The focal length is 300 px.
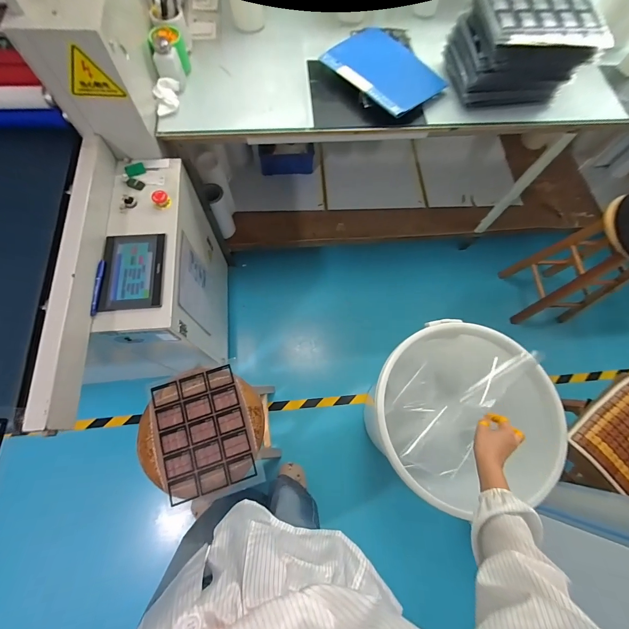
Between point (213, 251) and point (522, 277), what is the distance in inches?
55.77

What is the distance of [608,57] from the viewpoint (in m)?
1.011

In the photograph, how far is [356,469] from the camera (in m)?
1.335

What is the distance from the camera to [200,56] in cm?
95.1

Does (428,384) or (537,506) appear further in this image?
(428,384)

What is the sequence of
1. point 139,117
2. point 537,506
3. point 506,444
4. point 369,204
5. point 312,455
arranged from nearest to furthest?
point 506,444, point 139,117, point 537,506, point 312,455, point 369,204

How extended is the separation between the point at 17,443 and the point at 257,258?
43.65 inches

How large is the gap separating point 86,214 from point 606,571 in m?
1.452

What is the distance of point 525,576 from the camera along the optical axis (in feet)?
1.160

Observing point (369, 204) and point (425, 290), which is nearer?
point (425, 290)

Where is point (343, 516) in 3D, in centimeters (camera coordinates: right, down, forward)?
(12.1, 85.4, 128.9)

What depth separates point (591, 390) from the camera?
1.350m

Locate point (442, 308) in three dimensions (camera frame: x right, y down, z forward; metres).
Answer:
(0.669, -0.029, 1.590)

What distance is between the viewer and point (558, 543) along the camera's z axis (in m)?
0.796

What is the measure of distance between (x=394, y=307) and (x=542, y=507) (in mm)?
981

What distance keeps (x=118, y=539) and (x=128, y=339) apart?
54.4 cm

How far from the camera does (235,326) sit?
5.103ft

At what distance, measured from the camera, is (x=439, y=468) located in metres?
0.954

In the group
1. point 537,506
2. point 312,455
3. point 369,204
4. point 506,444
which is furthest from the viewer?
point 369,204

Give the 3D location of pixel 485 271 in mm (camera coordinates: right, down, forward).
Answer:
(875, -220, 1560)

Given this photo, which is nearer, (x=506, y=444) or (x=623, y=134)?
(x=506, y=444)

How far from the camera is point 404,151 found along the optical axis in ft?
7.743

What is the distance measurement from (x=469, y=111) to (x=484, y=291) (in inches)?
36.37
